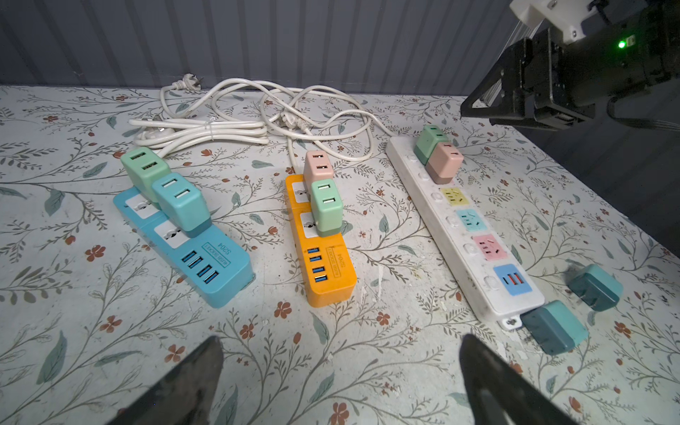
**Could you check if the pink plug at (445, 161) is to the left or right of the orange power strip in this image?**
right

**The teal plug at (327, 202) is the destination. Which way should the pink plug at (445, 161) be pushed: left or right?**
left

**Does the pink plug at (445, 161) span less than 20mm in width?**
nope

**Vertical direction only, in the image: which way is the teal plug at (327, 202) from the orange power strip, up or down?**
up

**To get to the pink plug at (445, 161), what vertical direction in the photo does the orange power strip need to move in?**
up

